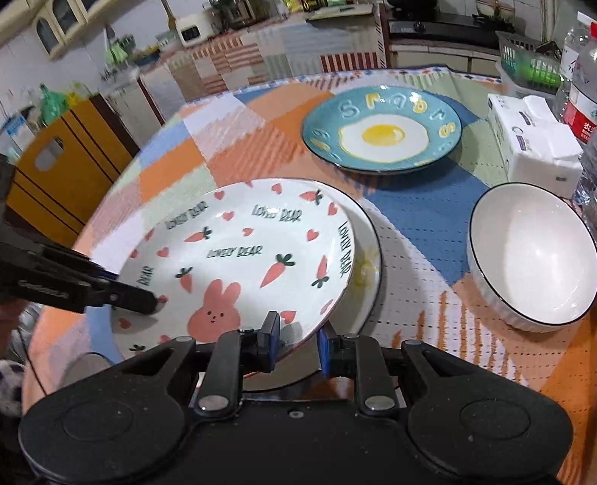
depth excess of pixel (419, 53) over pixel (125, 214)	50.6 centimeters
farther from camera (pixel (148, 356) vs pixel (518, 264))	Pixel (518, 264)
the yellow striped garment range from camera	Not visible
the white bowl depth (from camera)	17.0 centimeters
pixel of the rabbit plate	(239, 260)
